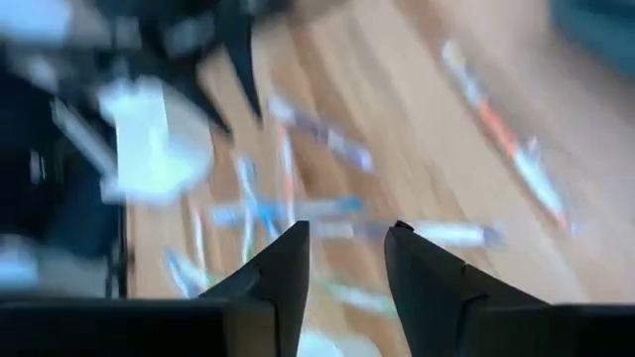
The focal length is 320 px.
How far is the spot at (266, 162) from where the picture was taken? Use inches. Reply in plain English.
The spot at (266, 162) lies at roughly 15.4 inches from the camera.
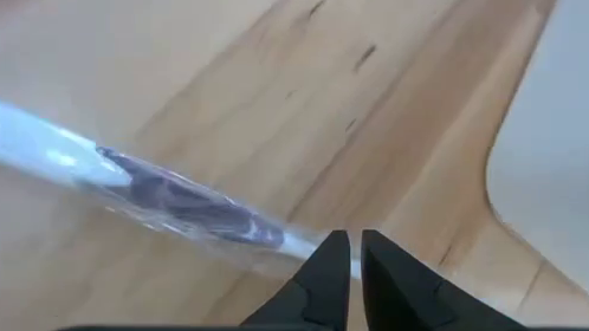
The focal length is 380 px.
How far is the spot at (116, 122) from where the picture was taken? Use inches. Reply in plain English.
The spot at (116, 122) lies at roughly 4.6 inches from the camera.
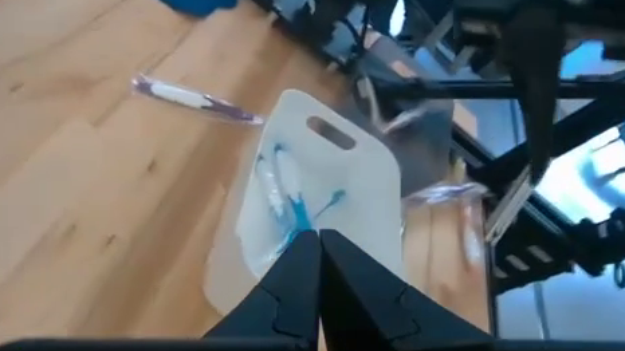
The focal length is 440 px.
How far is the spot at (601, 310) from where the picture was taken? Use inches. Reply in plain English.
The spot at (601, 310) lies at roughly 108.6 inches from the camera.
